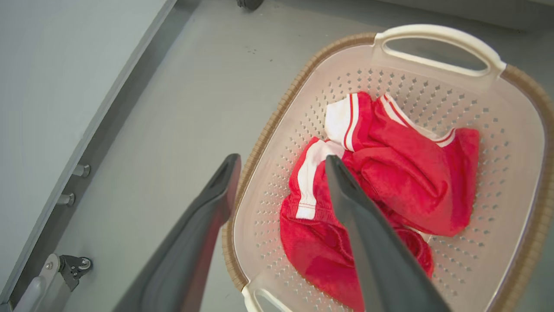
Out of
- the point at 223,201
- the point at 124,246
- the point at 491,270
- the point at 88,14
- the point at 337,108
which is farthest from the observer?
the point at 124,246

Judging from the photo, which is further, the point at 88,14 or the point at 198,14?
the point at 198,14

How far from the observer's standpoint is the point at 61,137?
0.43 m

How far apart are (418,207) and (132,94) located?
0.66m

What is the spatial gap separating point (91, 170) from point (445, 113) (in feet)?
2.54

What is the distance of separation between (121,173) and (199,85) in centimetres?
30.0

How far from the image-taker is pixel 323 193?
258mm

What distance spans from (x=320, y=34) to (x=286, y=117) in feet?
0.92

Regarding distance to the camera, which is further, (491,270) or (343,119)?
(343,119)

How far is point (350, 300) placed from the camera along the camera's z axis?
230 mm

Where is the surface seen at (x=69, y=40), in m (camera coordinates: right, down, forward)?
(-0.397, -0.208, 0.381)

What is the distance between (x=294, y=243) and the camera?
268 millimetres

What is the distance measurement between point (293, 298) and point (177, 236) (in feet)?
0.63

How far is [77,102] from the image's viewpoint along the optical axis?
1.425 ft

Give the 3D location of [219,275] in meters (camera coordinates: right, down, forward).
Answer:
(-0.102, 0.224, 0.370)

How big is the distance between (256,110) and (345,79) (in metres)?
0.20

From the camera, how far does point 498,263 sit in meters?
0.17

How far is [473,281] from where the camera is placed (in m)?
0.18

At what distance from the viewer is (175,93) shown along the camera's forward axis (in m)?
0.52

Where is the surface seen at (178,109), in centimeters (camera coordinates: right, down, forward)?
(-23.8, -9.5, 50.7)

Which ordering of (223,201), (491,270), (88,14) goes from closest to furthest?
(223,201), (491,270), (88,14)

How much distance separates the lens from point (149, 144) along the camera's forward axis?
512 millimetres

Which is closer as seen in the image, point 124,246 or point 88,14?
point 88,14
